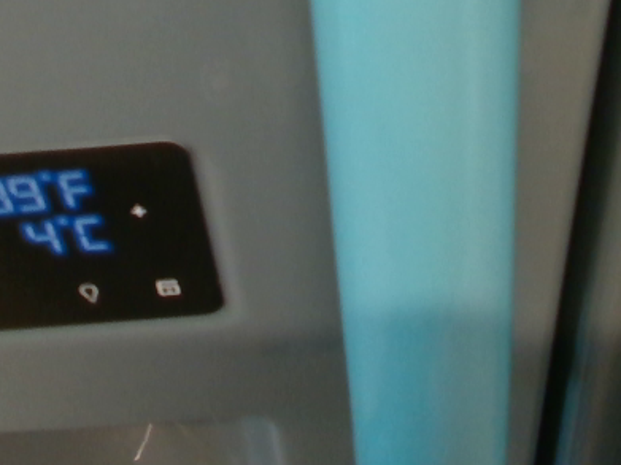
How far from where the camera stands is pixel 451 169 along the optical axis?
10.8cm

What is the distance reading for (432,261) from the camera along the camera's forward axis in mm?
114

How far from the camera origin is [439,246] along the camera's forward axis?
0.11 meters

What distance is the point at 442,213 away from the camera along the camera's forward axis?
0.11 meters

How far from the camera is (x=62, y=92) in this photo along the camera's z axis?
0.472 feet
